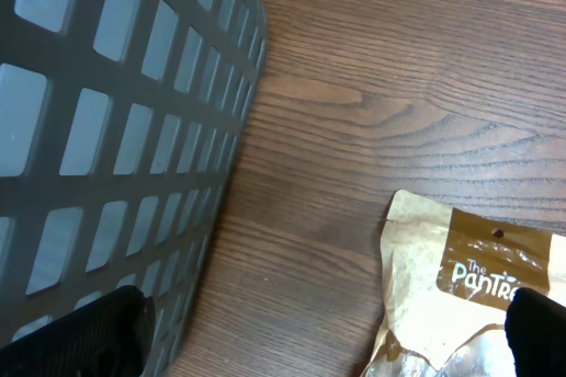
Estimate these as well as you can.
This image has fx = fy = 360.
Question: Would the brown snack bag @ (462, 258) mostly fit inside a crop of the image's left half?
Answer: no

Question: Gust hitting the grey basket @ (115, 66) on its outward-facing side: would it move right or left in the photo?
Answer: right

